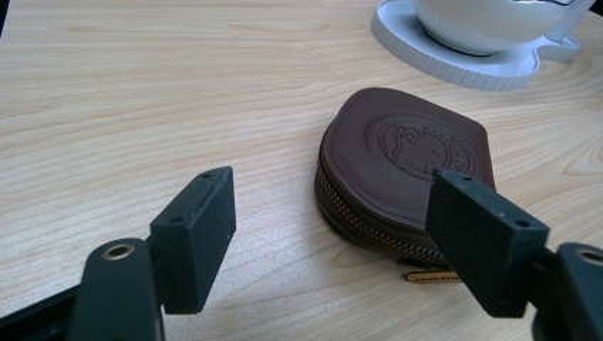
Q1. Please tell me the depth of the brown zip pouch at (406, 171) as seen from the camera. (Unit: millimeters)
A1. 142

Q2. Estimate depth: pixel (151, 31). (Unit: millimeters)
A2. 239

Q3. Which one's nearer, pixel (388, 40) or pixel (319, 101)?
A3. pixel (319, 101)

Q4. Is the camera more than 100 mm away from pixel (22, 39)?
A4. Yes

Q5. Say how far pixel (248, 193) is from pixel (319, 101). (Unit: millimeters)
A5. 96

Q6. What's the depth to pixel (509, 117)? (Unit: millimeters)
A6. 252

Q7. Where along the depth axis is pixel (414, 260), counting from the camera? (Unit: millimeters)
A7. 139

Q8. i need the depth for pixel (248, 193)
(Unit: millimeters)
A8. 157

